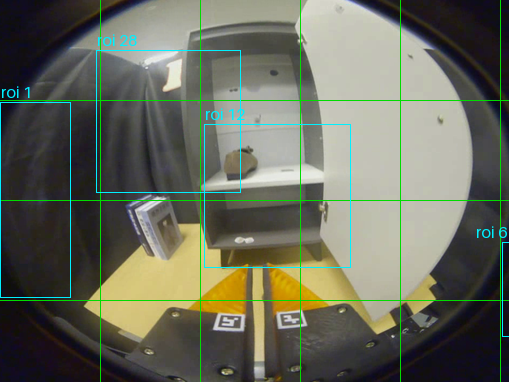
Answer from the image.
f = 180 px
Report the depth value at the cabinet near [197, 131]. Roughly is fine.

~44 centimetres

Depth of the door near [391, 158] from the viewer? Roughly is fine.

~19 centimetres

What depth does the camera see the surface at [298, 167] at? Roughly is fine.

~61 centimetres

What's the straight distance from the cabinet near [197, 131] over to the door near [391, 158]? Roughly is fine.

~45 centimetres

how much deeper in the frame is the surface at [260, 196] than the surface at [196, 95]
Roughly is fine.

~37 centimetres

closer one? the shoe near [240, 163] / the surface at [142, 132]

The shoe near [240, 163]

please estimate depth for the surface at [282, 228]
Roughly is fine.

~57 centimetres

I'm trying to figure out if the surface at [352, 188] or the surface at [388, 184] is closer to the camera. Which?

The surface at [388, 184]

